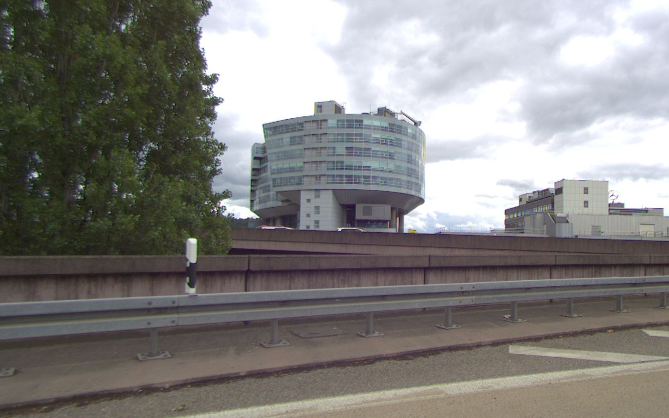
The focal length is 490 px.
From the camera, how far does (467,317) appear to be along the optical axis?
753cm

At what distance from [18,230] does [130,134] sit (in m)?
3.63

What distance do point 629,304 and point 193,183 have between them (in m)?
12.0

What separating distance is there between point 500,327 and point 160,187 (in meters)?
8.57

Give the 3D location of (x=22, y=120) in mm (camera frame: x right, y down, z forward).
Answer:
(-5846, -1583, 9988)

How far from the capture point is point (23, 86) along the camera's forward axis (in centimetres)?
1105

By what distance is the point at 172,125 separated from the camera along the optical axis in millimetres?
12992

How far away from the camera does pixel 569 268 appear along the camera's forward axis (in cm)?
953

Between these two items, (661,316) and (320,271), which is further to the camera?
(661,316)

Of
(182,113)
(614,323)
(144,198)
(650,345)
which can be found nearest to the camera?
(650,345)

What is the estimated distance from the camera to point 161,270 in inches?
248

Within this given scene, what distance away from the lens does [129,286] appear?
6.17 m

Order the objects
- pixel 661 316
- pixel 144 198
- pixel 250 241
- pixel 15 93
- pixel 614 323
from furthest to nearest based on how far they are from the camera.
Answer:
pixel 250 241
pixel 144 198
pixel 15 93
pixel 661 316
pixel 614 323

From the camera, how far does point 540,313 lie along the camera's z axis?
7953 millimetres

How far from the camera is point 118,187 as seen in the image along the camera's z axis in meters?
10.9

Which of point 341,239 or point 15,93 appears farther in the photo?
point 341,239

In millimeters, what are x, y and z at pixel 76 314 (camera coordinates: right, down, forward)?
(-2382, 955, 4782)

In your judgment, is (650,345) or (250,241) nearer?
(650,345)

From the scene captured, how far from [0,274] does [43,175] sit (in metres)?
7.48

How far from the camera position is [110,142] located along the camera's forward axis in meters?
11.7

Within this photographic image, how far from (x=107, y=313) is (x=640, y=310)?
842cm

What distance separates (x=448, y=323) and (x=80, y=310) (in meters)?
4.59

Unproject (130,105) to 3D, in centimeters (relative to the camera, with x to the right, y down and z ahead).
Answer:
(-451, -221, 1160)
